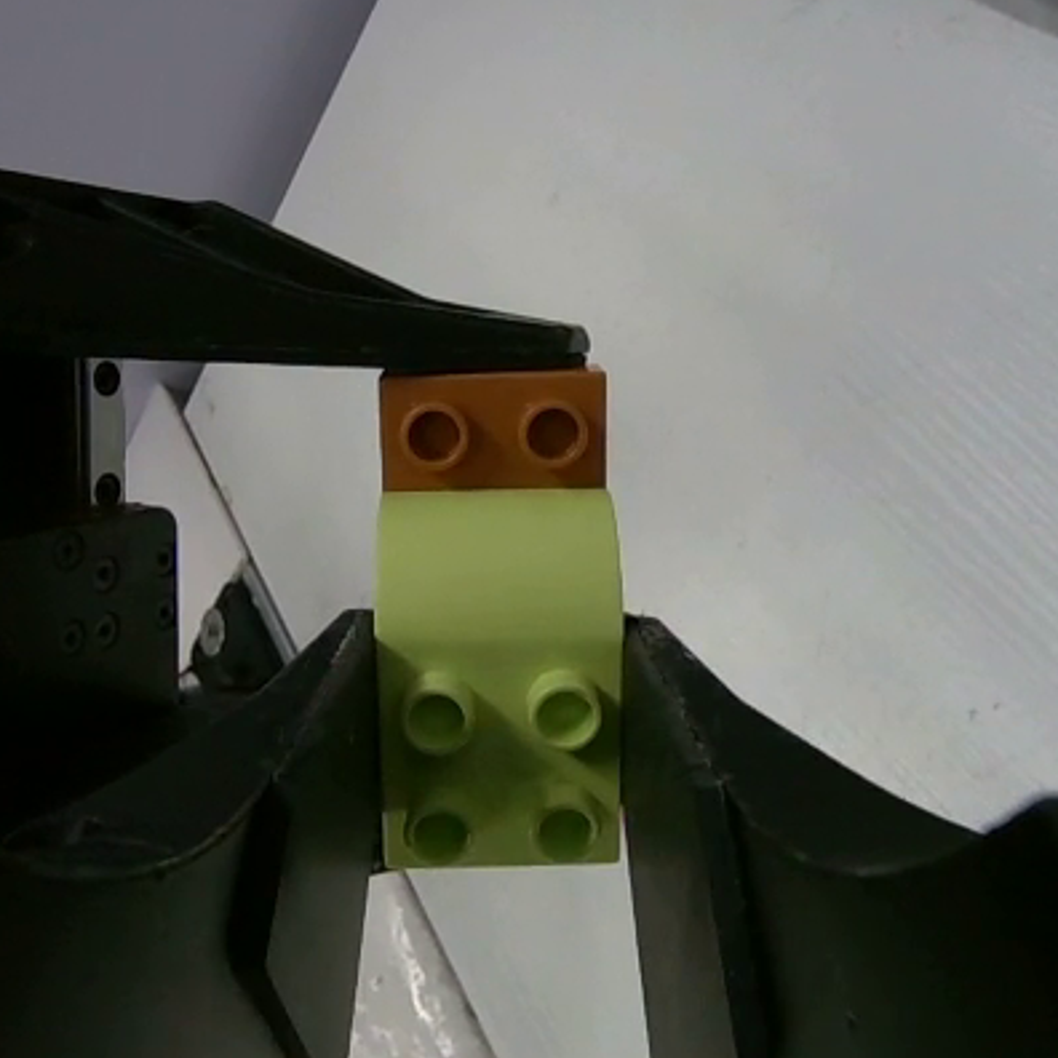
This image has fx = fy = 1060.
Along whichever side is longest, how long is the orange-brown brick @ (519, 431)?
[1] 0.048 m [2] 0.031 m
2
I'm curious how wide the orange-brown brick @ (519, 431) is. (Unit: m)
0.016 m
